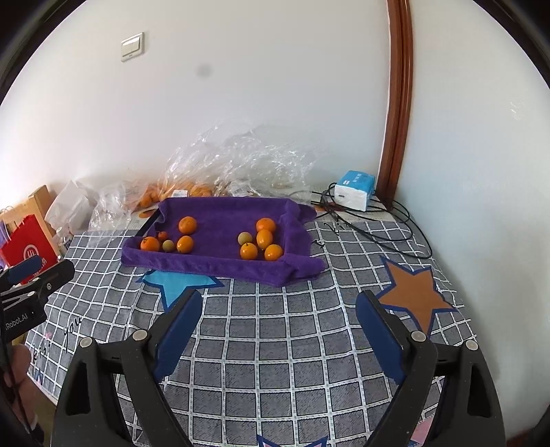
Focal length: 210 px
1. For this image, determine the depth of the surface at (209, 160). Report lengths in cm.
55.2
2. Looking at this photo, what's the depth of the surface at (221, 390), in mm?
201
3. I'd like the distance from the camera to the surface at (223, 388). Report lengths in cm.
20.3
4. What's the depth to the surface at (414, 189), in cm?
51.6
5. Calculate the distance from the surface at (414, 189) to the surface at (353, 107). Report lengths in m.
0.300
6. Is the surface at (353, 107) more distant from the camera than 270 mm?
Yes.
